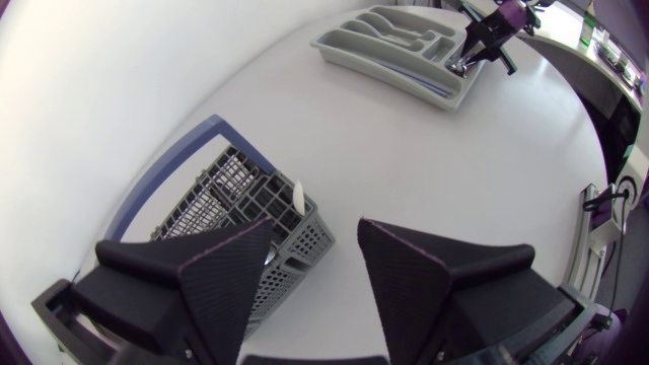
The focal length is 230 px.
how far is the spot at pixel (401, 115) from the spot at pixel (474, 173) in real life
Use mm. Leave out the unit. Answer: 163
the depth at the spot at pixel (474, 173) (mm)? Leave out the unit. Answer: 288
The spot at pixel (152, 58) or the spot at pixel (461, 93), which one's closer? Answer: spot at pixel (461, 93)
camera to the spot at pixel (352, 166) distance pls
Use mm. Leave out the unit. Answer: 351
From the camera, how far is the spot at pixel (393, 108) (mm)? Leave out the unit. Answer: 392
